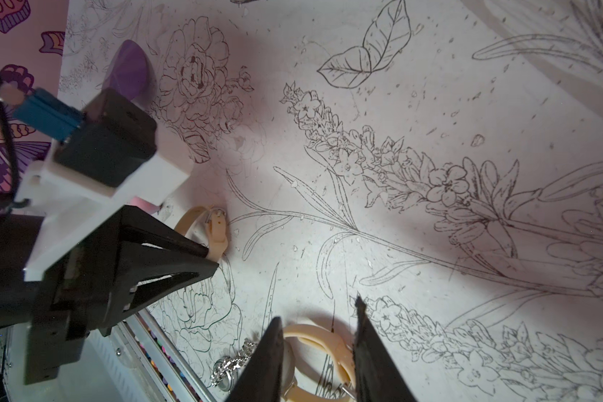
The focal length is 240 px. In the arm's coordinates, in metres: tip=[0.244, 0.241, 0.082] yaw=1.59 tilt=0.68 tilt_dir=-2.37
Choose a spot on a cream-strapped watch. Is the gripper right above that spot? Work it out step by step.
Cream-strapped watch: at (311, 334)
Going straight down, the gripper lands at: (375, 277)
Gap right in the image ≈ -0.040 m
Gap up in the image ≈ -0.038 m
Image right, in the arm's axes = (cos(yaw), sin(yaw)) = (cos(1.59), sin(1.59)) = (-0.019, 1.000)
Image up, in the arm's axes = (-sin(yaw), cos(yaw)) = (-1.000, -0.019)
Move = gap right × image right + gap up × image up = -0.040 × (-0.019, 1.000) + (-0.038) × (-1.000, -0.019) = (0.039, -0.039) m
Goal = tip + move = (0.244, 0.241) + (0.039, -0.039) = (0.283, 0.202) m
Distance to move = √(0.039² + (-0.039)²) = 0.055 m
Lined up (within 0.02 m)? 0.055 ≥ 0.02, so no
